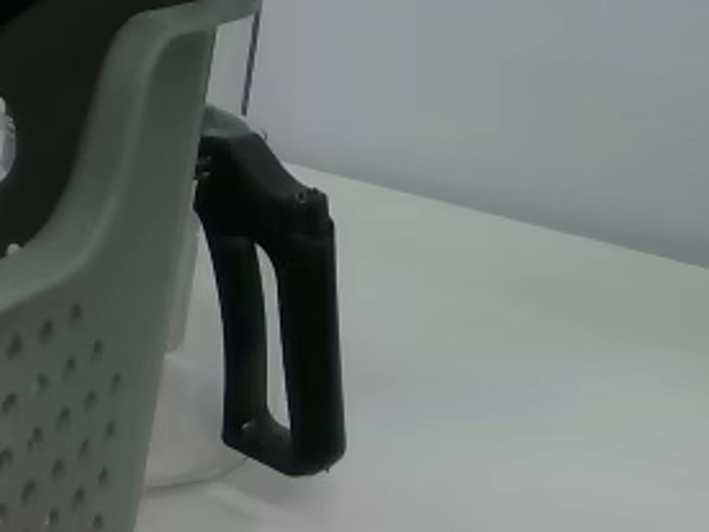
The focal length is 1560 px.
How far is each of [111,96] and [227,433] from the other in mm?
265

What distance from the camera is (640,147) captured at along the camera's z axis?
0.87 m

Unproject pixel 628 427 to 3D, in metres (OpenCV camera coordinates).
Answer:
(0.108, 0.064, 0.623)

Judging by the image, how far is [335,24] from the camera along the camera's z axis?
89.9 centimetres

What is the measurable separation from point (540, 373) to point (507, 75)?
0.27 m

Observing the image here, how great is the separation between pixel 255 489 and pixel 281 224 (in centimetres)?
10.0

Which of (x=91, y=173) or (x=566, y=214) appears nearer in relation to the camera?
(x=91, y=173)

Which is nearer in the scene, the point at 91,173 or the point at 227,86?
the point at 91,173

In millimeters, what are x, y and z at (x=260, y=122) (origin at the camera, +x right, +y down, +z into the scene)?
(-56, -86, 933)

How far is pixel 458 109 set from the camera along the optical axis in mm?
892

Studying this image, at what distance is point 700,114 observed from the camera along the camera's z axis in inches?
33.55

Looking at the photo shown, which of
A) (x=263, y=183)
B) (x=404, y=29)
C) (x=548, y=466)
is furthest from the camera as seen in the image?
(x=404, y=29)

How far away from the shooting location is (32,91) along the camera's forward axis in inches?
13.95

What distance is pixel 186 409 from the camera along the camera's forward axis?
56.7cm

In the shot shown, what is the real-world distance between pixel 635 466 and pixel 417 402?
0.285 feet

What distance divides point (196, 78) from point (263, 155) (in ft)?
0.65

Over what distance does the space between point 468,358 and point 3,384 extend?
1.383ft

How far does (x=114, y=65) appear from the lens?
0.26 metres

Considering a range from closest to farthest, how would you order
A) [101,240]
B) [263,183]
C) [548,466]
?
[101,240]
[263,183]
[548,466]

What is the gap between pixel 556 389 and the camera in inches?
25.55

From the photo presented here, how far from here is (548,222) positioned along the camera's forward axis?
35.25 inches

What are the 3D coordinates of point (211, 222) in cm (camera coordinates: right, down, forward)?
(-4.5, -1.4, 49.0)

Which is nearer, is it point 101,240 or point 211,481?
point 101,240
